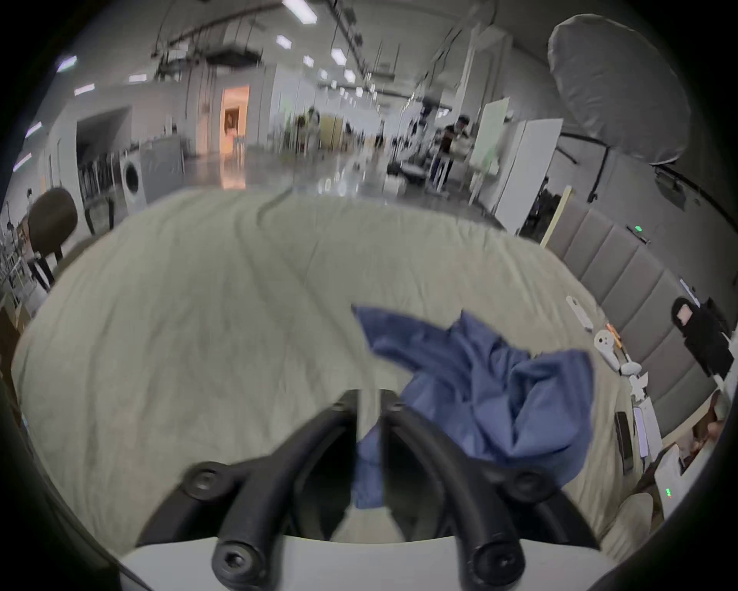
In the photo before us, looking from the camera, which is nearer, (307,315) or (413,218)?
(307,315)

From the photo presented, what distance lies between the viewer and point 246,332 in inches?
10.47

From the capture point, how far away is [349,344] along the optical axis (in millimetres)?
288

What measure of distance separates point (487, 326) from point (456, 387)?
6.00 inches

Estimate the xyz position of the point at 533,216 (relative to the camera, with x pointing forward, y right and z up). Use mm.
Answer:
(2052, 1987, 965)

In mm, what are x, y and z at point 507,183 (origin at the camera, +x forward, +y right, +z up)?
(2756, 2212, 1808)

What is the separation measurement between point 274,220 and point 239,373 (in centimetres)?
42.9

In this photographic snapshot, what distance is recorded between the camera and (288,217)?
549mm

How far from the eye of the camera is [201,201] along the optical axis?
1.910ft

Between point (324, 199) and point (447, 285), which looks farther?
point (324, 199)

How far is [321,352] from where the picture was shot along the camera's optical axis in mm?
270

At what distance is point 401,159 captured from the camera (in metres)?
3.350

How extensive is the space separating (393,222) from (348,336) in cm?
44.8

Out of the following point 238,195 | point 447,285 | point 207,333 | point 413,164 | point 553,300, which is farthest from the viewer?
point 413,164

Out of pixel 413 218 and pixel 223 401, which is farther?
pixel 413 218

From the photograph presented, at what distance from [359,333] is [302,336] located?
7.9cm

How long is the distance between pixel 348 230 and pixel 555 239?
3.737 feet

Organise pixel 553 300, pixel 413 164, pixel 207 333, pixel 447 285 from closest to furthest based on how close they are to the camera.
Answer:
1. pixel 207 333
2. pixel 447 285
3. pixel 553 300
4. pixel 413 164

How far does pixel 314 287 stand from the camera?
35.7 cm

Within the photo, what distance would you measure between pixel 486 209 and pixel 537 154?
146.5 centimetres

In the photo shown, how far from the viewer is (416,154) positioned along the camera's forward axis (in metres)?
3.261

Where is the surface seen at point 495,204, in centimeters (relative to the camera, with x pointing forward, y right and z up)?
(311.0, 213.7, 155.3)

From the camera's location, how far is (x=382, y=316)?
1.065 ft
